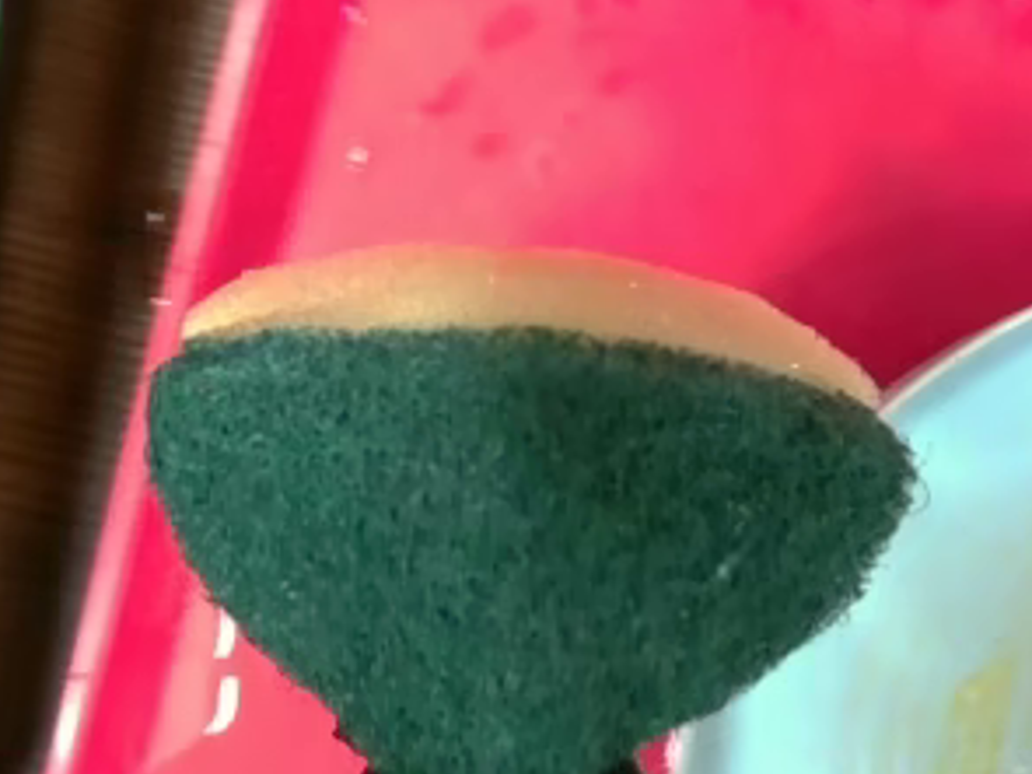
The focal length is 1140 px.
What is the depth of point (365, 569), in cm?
7.4
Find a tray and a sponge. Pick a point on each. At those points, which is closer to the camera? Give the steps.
Tray: at (837, 22), depth ≈ 17.6 cm
Sponge: at (533, 474), depth ≈ 7.1 cm
Depths: 7.1 < 17.6
Closer: sponge
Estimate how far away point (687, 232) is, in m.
0.183
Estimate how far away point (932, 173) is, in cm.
18.4
